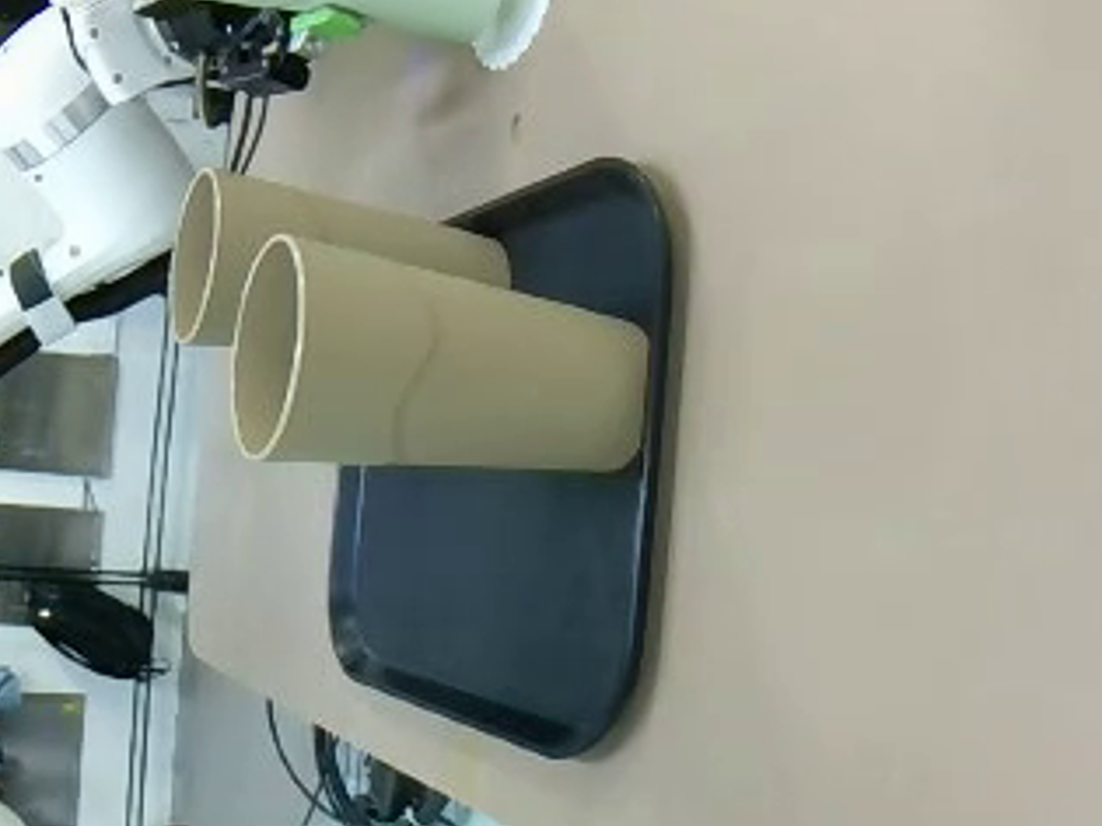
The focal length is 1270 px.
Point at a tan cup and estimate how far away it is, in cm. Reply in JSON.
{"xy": [369, 362], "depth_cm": 44.4}
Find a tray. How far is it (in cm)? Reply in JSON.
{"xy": [491, 589], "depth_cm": 63.3}
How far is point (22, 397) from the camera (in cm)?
417.2
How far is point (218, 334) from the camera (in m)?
0.582
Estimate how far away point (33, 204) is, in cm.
412.3
